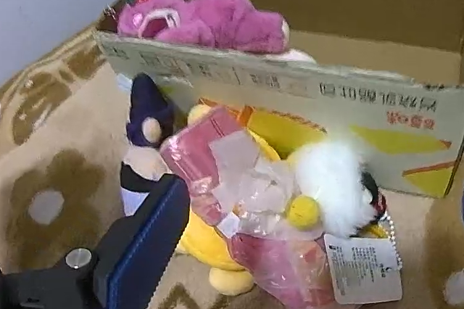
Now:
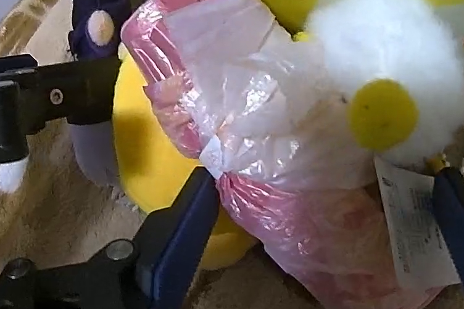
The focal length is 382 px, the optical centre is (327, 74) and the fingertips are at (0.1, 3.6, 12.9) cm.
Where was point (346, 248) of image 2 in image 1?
[306, 274]
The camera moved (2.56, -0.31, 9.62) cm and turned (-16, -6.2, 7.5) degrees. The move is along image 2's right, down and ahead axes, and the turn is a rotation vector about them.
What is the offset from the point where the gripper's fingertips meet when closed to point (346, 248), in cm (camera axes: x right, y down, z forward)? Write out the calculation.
In image 1: (306, 274)
Lens distortion: too large to triangulate
Estimated depth ≈ 10.4 cm
Right of the camera ≈ 0.6 cm
Down from the camera ≈ 5.1 cm
Offset = (right, down, depth) − fingertips = (0.6, 5.1, 10.4) − (0.1, 3.6, 12.9) = (0.5, 1.5, -2.5) cm
Between the fingers? maybe
